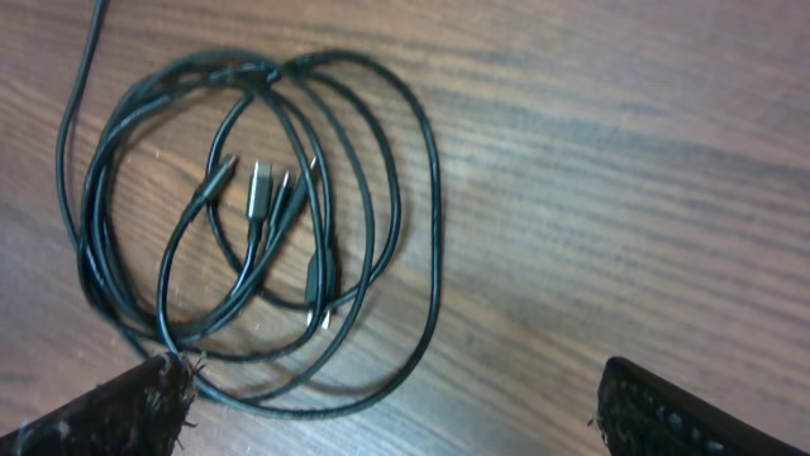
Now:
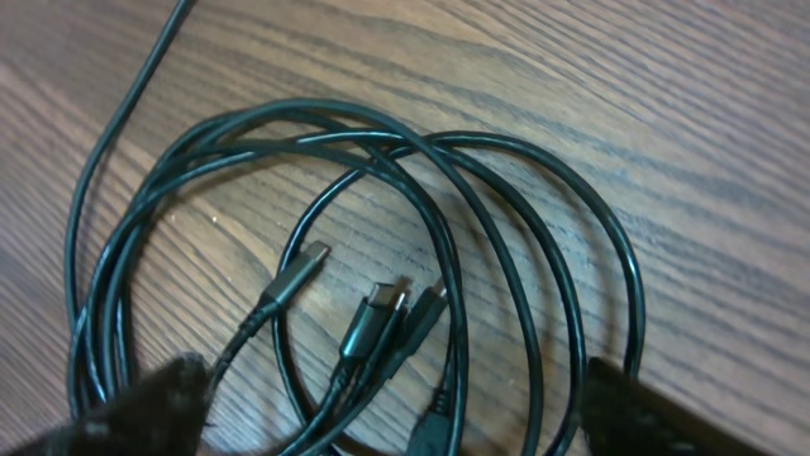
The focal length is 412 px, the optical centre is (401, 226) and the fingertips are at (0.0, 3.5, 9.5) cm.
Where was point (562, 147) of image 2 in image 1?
[381, 51]
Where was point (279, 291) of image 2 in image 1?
[204, 189]
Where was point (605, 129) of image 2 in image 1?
[410, 31]
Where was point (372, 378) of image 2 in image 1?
[275, 233]
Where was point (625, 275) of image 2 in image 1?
[421, 128]
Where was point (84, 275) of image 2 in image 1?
[75, 213]
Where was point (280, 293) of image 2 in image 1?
[205, 189]
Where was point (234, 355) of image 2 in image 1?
[183, 233]
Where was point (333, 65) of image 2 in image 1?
[217, 26]
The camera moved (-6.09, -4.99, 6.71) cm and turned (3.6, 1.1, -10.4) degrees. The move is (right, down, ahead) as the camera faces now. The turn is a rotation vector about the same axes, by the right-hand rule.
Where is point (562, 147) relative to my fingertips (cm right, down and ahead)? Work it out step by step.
In image 1: (381, 51)
Lens distortion: small
Corrected for the turn = (381, 51) rotated by (-3.6, -1.1, 10.4) degrees = (403, 79)
Disparity in x = 403 - 562 = -159 px
Pixels from centre = 403 - 401 = 2 px
Depth = (focal length × move right - pixels from centre × move ahead) / disparity = (412 × (-6.09) - 2 × 6.71) / (-159) = (-2509.08 - 13.42) / (-159) = -2522.5 / (-159) = 15.9 cm
Right of the camera = (x - centre x) × depth / focal length = (562 - 401) × 15.9 / 412 = 6.2 cm
Down from the camera = (y - centre y) × depth / focal length = (147 - 226) × 15.9 / 412 = -3.0 cm
From the fingertips = (right, down, depth) - fingertips = (6.2, -3.0, 15.9) - (0.0, 3.5, 9.5) = (6.2, -6.5, 6.4) cm
If I closed now, would that point be between the fingertips? no
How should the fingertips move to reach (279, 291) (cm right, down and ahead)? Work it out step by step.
In image 1: (204, 189)
Lens distortion: small
Corrected for the turn = (204, 189) rotated by (-3.6, -1.1, 10.4) degrees = (203, 179)
Disparity in y = 179 - 291 = -112 px
Pixels from centre = 179 - 226 = -47 px
Depth = (focal length × move down - pixels from centre × move ahead) / disparity = (412 × (-4.99) - (-47) × 6.71) / (-112) = (-2055.88 - (-315.37)) / (-112) = -1740.51 / (-112) = 15.5 cm
Right of the camera = (x - centre x) × depth / focal length = (279 - 401) × 15.5 / 412 = -4.6 cm
Down from the camera = (y - centre y) × depth / focal length = (291 - 226) × 15.5 / 412 = 2.4 cm
From the fingertips = (right, down, depth) - fingertips = (-4.6, 2.4, 15.5) - (0.0, 3.5, 9.5) = (-4.6, -1.1, 6.0) cm
If I closed now, would that point be between the fingertips? no
